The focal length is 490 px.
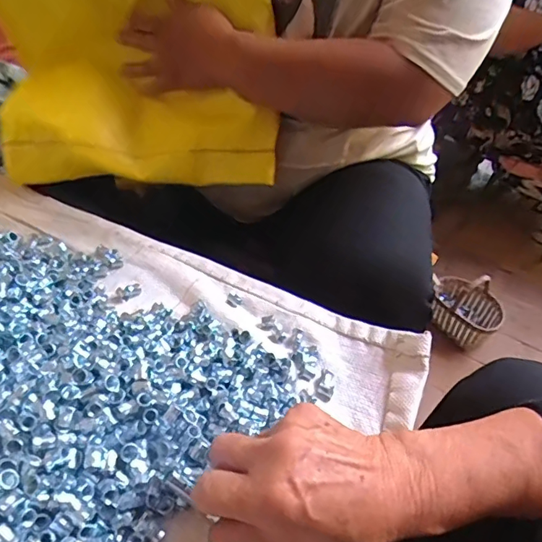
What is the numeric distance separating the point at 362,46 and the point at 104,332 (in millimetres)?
402

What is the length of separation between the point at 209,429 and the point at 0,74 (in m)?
0.957

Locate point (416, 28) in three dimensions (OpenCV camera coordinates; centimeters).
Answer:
(15.7, -26.1, 52.5)

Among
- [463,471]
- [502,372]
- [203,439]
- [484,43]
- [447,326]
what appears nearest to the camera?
[463,471]

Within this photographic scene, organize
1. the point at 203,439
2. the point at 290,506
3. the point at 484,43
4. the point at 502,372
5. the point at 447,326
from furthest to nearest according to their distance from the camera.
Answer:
the point at 447,326
the point at 484,43
the point at 502,372
the point at 203,439
the point at 290,506

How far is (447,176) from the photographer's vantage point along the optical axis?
1452 mm

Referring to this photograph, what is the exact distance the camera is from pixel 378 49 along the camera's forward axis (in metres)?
0.533

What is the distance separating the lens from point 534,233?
4.318 feet

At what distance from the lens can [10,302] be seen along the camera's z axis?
407mm

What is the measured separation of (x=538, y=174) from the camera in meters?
1.196

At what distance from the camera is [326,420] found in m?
0.295

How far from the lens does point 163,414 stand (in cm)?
33.4

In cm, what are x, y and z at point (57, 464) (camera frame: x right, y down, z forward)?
(-12.9, 11.7, 29.4)

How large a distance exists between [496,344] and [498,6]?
70.6cm

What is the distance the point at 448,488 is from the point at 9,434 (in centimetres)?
26.3

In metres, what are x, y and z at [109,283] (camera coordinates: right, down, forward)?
(-0.161, 0.013, 0.486)

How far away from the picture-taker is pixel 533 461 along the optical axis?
28.3 cm

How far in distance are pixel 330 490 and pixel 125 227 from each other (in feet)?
1.292

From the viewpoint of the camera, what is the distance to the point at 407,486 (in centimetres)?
27.0

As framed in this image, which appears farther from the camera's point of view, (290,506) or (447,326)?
(447,326)

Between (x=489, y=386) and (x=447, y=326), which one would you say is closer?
(x=489, y=386)

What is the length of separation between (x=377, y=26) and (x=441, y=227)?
1107 millimetres

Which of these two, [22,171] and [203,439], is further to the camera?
[22,171]
